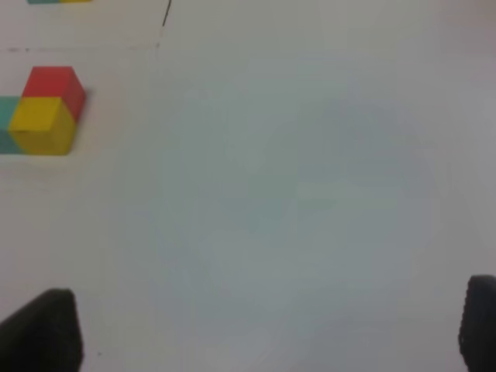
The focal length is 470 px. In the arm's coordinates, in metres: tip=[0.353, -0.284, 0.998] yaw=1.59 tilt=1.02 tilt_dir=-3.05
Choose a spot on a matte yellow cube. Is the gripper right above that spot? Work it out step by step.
Matte yellow cube: pixel (42, 128)
Going straight down, the gripper lands: below the picture
Offset right in the picture ≈ -0.201 m
Offset up in the picture ≈ 0.250 m
Picture right, in the arm's axes = (cos(yaw), sin(yaw)) = (cos(1.59), sin(1.59)) = (-0.019, 1.000)
Picture up, in the arm's axes = (-sin(yaw), cos(yaw)) = (-1.000, -0.019)
Move = offset right * picture right + offset up * picture up = -0.201 * (-0.019, 1.000) + 0.250 * (-1.000, -0.019) = (-0.246, -0.206) m
Target = tip + move = (0.353, -0.284) + (-0.246, -0.206) = (0.107, -0.490) m
Distance to move = sqrt((-0.246)^2 + (-0.206)^2) = 0.321 m
Lined up (within 0.02 m)? 0.321 >= 0.02, so no
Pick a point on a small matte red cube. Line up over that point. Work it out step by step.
Small matte red cube: pixel (47, 81)
Going straight down, the gripper lands: below the picture
Offset right in the picture ≈ -0.208 m
Offset up in the picture ≈ 0.308 m
Picture right, in the arm's axes = (cos(yaw), sin(yaw)) = (cos(1.59), sin(1.59)) = (-0.019, 1.000)
Picture up, in the arm's axes = (-sin(yaw), cos(yaw)) = (-1.000, -0.019)
Move = offset right * picture right + offset up * picture up = -0.208 * (-0.019, 1.000) + 0.308 * (-1.000, -0.019) = (-0.304, -0.214) m
Target = tip + move = (0.353, -0.284) + (-0.304, -0.214) = (0.049, -0.498) m
Distance to move = sqrt((-0.304)^2 + (-0.214)^2) = 0.372 m
Lined up before moving (within 0.02 m)? 0.372 >= 0.02, so no
